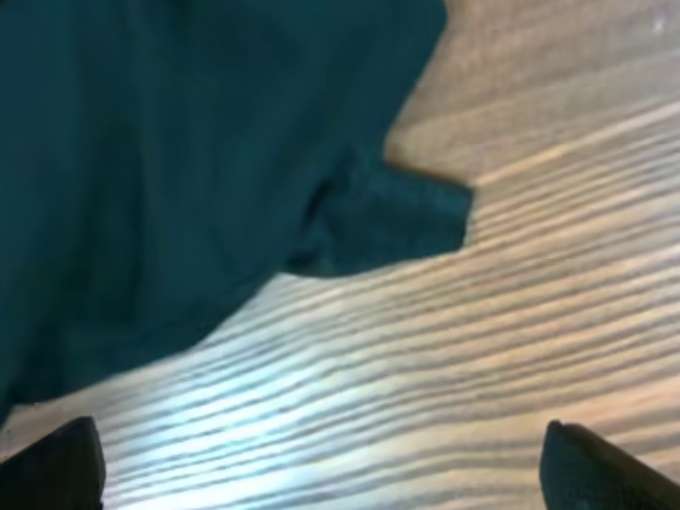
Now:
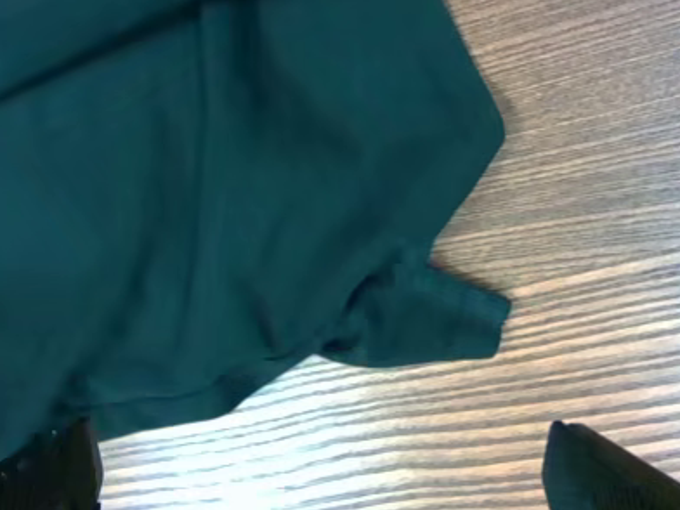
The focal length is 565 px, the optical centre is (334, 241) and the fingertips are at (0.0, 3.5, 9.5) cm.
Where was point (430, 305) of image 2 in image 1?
[389, 205]
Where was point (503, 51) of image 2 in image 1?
out of view
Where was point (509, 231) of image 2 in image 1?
[466, 115]
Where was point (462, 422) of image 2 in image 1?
[443, 321]
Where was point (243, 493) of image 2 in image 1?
[239, 421]
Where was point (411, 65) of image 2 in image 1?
out of view
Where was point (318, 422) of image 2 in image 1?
[302, 341]
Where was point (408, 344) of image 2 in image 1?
[372, 249]
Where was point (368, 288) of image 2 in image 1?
[325, 198]
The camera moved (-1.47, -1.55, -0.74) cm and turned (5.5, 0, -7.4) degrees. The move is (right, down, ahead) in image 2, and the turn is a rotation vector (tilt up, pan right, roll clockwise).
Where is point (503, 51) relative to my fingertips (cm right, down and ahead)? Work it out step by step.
In image 1: out of view, so can't triangulate
Depth by eye ~ 20.7 cm
Right of the camera = (x - centre x) * depth / focal length = (503 - 334) * 20.7 / 565 = 6.2 cm
Down from the camera = (y - centre y) * depth / focal length = (51 - 241) * 20.7 / 565 = -7.0 cm
Offset = (right, down, depth) - fingertips = (6.2, -7.0, 20.7) - (0.0, 3.5, 9.5) = (6.2, -10.5, 11.2) cm
Between the fingers? no
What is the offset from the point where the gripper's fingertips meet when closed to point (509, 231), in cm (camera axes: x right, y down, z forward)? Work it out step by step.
In image 1: (466, 115)
Lens distortion: small
Without the rotation = (466, 115) rotated by (-5.5, 0, 7.4) degrees = (475, 188)
Disparity in y = 188 - 231 = -43 px
Pixels from centre = 188 - 241 = -53 px
Depth = (focal length * move down - pixels from centre * move ahead) / disparity = (565 * (-1.55) - (-53) * (-0.74)) / (-43) = (-875.75 - 39.22) / (-43) = -914.97 / (-43) = 21.3 cm
Right of the camera = (x - centre x) * depth / focal length = (509 - 334) * 21.3 / 565 = 6.6 cm
Down from the camera = (y - centre y) * depth / focal length = (231 - 241) * 21.3 / 565 = -0.4 cm
Offset = (right, down, depth) - fingertips = (6.6, -0.4, 21.3) - (0.0, 3.5, 9.5) = (6.6, -3.9, 11.8) cm
Between the fingers? no
